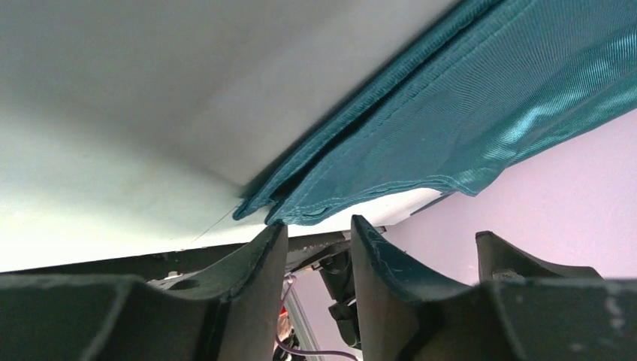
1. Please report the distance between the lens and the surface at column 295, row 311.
Roughly 28.3 in from the viewpoint.
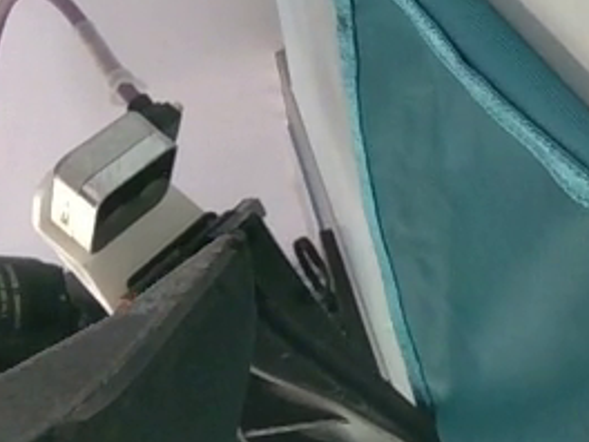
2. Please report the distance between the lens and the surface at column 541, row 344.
Roughly 8.1 in from the viewpoint.
